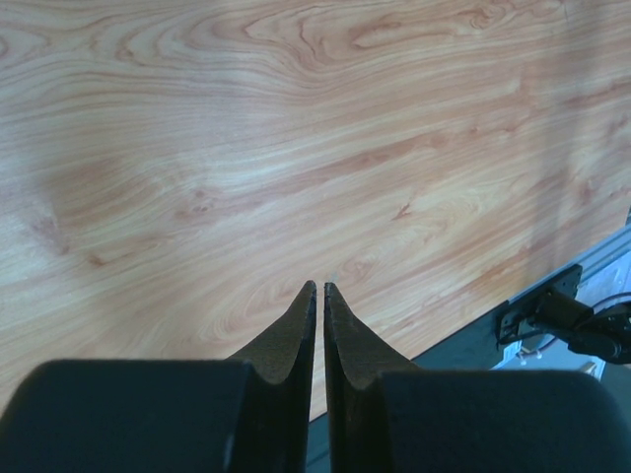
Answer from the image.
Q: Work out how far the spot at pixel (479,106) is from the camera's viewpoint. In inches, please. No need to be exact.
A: About 15 in
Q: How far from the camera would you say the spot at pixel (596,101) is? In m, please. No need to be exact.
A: About 0.48 m
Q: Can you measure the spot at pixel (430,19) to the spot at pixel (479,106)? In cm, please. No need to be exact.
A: About 11 cm
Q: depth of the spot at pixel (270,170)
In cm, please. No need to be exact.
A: About 29 cm
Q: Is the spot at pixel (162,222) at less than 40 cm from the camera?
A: Yes
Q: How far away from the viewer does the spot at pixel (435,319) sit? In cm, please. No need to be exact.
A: About 47 cm
